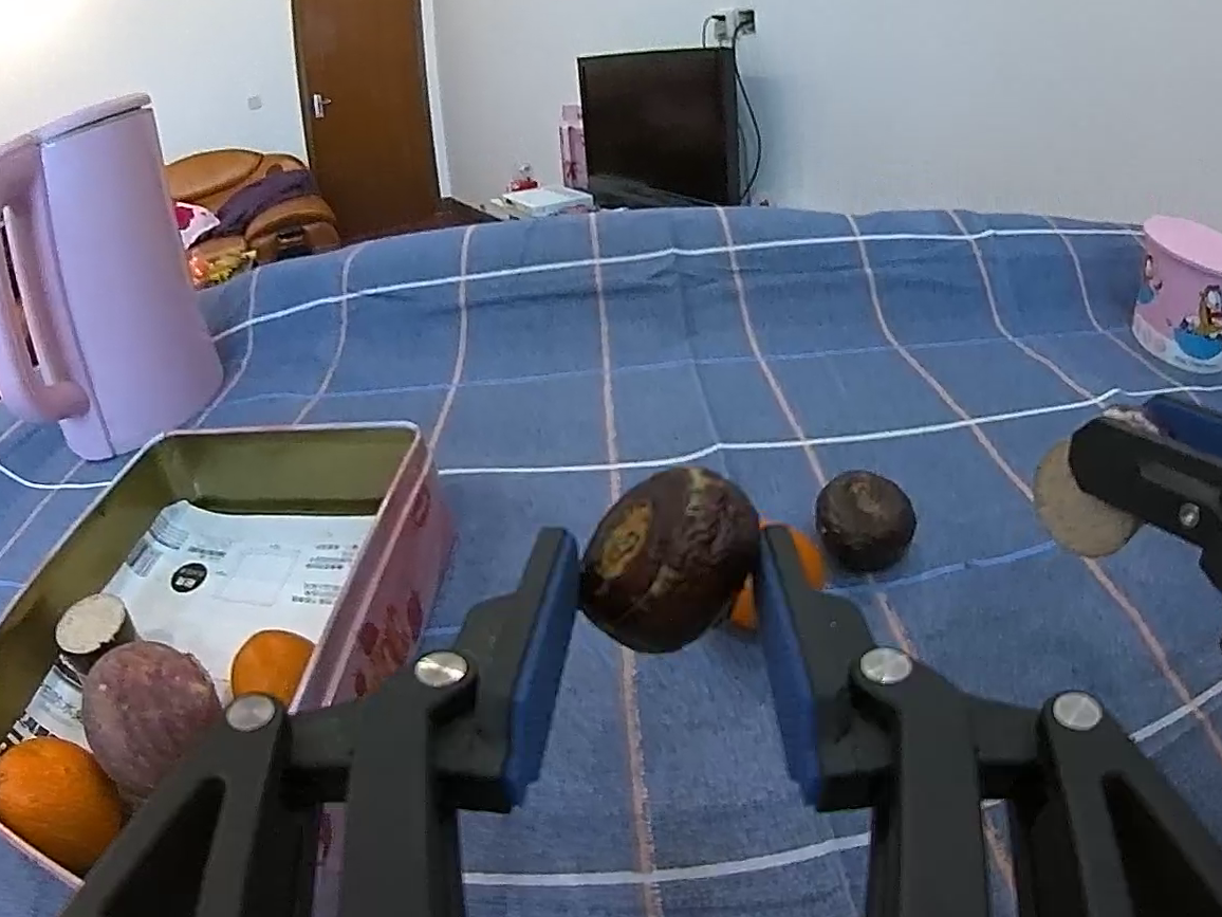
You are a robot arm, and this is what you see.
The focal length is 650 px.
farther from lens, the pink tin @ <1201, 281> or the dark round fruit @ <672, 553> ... pink tin
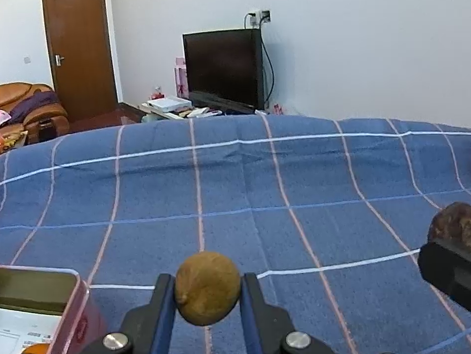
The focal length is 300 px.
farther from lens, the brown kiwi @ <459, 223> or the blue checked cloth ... blue checked cloth
